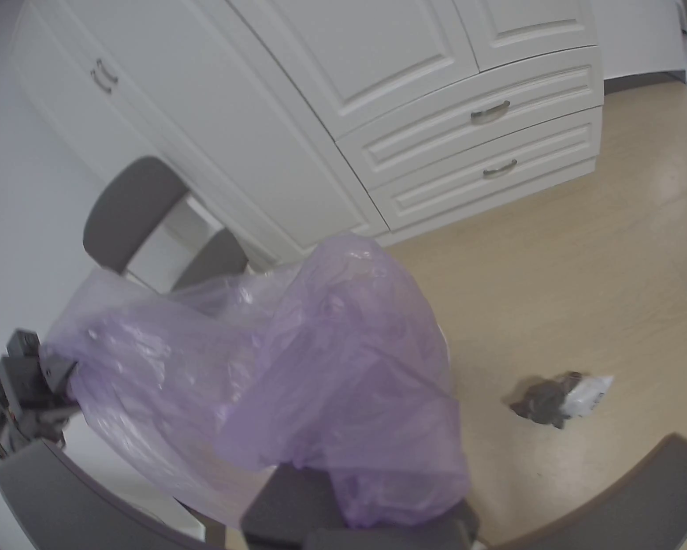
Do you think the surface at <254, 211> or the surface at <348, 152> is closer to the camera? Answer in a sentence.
Of the surface at <254, 211> and the surface at <348, 152>, the lower depth value goes to the surface at <348, 152>.
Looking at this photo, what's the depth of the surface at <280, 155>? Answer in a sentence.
The camera depth at the surface at <280, 155> is 56.8 centimetres.
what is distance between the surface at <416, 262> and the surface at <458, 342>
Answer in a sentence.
The vector from the surface at <416, 262> to the surface at <458, 342> has a length of 30.5 centimetres.
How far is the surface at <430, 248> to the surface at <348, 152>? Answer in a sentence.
The vector from the surface at <430, 248> to the surface at <348, 152> has a length of 41.5 centimetres.
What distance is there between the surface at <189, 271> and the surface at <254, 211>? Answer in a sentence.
The 3D distance between the surface at <189, 271> and the surface at <254, 211> comes to 28.5 centimetres.
